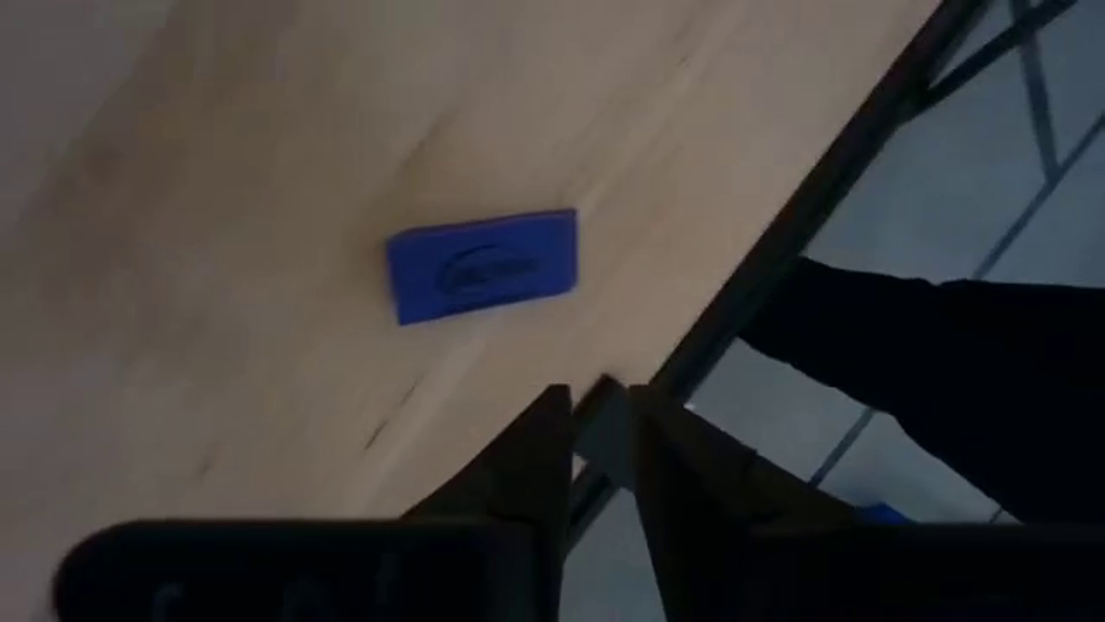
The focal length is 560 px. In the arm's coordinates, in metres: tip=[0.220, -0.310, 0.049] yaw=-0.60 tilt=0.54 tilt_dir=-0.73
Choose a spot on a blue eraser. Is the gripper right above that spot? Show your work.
Blue eraser: at (484, 265)
Where the gripper would land: (495, 321)
Error right in the image ≈ -0.004 m
Error up in the image ≈ 0.019 m
Image right, in the arm's axes = (cos(yaw), sin(yaw)) = (cos(-0.60), sin(-0.60)) = (0.825, -0.565)
Image up, in the arm's axes = (-sin(yaw), cos(yaw)) = (0.565, 0.825)
Move = error right × image right + error up × image up = -0.004 × (0.825, -0.565) + 0.019 × (0.565, 0.825) = (0.007, 0.018) m
Goal = tip + move = (0.220, -0.310) + (0.007, 0.018) = (0.227, -0.292) m
Length of the move = √(0.007² + 0.018²) = 0.019 m
Lined up (within 0.02 m)? 0.019 < 0.02, so yes
